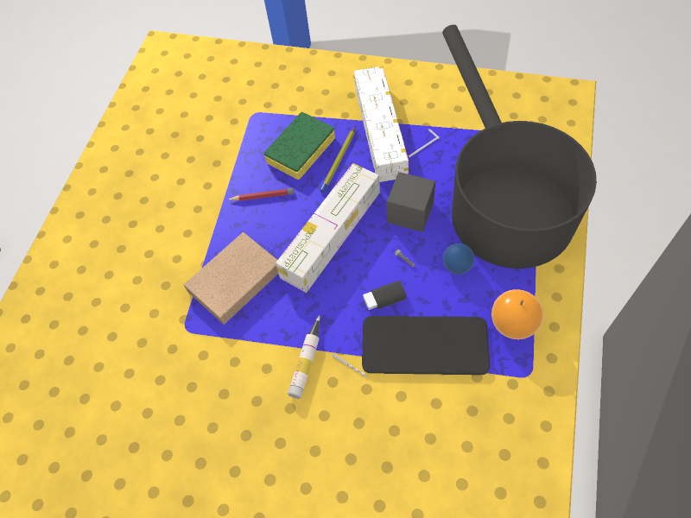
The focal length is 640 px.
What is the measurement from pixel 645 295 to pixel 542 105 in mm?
652

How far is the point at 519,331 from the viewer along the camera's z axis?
29.13 inches

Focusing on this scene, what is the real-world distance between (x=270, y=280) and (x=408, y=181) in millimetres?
224

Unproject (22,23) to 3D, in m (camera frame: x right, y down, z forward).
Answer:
(-1.284, -0.937, 2.531)

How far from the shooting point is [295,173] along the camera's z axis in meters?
0.907

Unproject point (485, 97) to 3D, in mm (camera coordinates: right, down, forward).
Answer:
(185, -213, 840)

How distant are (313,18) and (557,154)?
1.814 metres

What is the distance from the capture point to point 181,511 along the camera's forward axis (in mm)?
704

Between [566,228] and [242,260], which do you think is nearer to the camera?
[566,228]

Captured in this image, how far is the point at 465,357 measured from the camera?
2.497ft

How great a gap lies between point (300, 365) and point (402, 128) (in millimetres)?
404

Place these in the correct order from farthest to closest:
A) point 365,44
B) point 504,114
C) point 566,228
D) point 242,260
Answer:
point 365,44 > point 504,114 > point 242,260 > point 566,228

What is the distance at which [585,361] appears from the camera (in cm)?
168.6

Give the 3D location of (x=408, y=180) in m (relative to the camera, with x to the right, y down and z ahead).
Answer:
(0.083, -0.104, 0.844)

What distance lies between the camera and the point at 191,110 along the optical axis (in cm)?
100.4

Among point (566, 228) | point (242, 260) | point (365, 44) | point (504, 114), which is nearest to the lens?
point (566, 228)

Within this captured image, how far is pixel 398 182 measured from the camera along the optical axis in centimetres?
84.3

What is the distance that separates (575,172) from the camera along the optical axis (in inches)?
32.59

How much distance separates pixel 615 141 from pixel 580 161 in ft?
4.531

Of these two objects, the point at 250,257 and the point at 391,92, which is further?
the point at 391,92

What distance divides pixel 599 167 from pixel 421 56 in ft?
2.443

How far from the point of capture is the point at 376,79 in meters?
0.956
